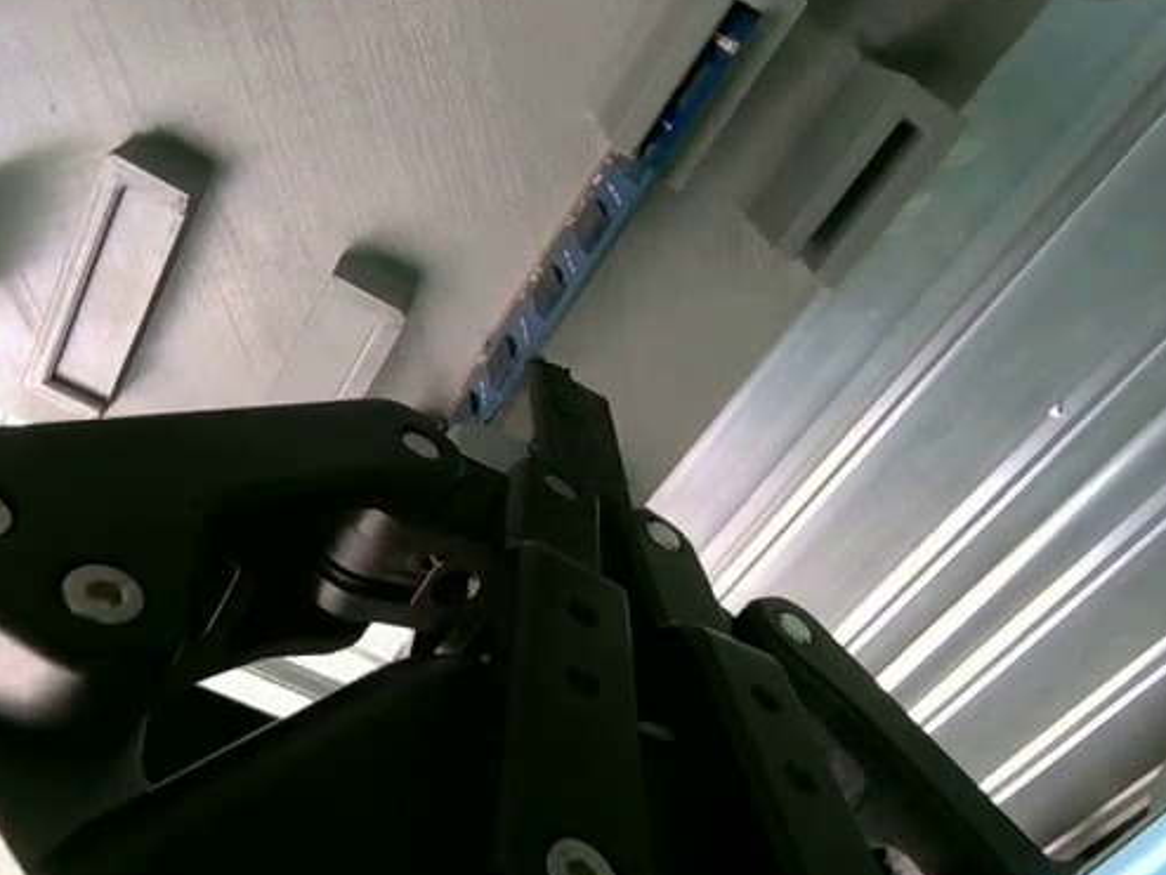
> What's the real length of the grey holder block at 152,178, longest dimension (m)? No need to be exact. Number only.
0.06
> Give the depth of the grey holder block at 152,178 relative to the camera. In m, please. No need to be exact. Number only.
0.18
